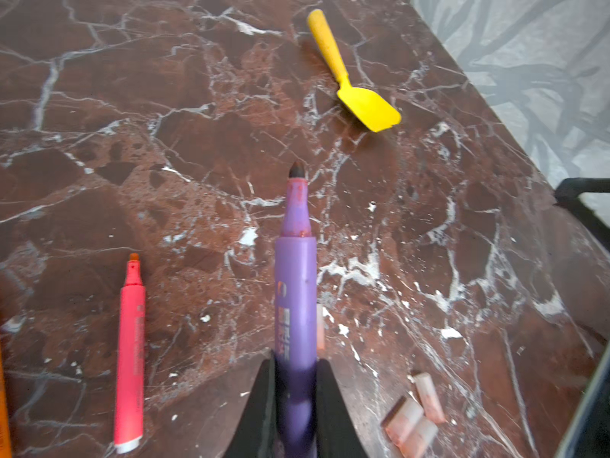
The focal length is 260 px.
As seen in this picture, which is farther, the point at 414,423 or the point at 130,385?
the point at 414,423

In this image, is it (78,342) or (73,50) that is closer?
(78,342)

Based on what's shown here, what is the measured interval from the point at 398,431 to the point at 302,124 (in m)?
0.318

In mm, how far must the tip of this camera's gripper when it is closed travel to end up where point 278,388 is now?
18

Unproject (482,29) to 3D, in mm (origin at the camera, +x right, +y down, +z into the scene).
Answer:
(376, -396, 555)

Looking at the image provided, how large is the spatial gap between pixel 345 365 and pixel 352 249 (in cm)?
10.9

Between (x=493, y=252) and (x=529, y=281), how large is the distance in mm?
66

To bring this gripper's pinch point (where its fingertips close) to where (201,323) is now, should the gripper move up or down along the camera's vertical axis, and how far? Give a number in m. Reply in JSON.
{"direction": "down", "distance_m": 0.022}

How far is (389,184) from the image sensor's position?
1.130ft

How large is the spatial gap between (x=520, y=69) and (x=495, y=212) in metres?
0.336

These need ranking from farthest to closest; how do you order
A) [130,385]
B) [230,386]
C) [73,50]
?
[73,50] > [230,386] > [130,385]

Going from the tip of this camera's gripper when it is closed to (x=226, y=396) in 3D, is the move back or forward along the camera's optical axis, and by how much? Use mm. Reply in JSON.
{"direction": "forward", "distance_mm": 102}

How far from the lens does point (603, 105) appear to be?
0.465 metres

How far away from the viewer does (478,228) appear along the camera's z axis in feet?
1.228

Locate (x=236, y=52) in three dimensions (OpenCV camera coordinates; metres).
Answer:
(-0.090, -0.217, 0.335)

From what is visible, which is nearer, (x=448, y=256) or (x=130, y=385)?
(x=130, y=385)

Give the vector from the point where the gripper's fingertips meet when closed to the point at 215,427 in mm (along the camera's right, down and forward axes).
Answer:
(-62, 86, 93)

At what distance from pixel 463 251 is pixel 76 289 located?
16.25 inches

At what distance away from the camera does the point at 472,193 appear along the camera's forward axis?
40.0cm

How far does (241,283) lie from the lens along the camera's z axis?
23.1cm

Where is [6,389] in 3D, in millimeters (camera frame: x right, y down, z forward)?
(-189, 94, 157)

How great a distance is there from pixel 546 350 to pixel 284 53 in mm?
505

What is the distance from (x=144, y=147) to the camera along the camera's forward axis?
24.5 centimetres

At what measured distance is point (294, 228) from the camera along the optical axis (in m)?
0.082

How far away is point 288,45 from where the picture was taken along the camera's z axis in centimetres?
37.7

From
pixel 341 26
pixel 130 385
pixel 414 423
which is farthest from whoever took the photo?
pixel 341 26

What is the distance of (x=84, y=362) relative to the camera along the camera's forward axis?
17.5 centimetres
